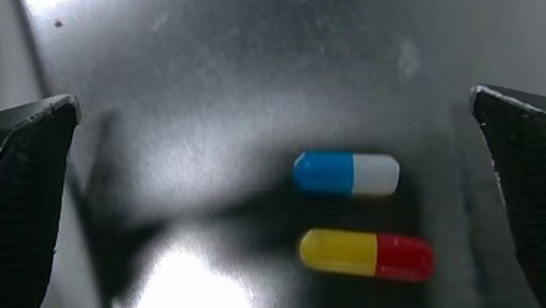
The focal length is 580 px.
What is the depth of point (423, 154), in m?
0.113
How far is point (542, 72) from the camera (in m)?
0.116
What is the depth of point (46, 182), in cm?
8.4
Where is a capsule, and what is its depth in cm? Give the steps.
Position in the image: (395, 257)
Edges: (299, 245), (433, 262)
Span in the image = √((433 - 299)² + (262 - 245)²) = 135 px
Actual span ≈ 2.5 cm
Depth = focal length × actual span / span in the image = 580 × 2.5 / 135 = 10.7 cm
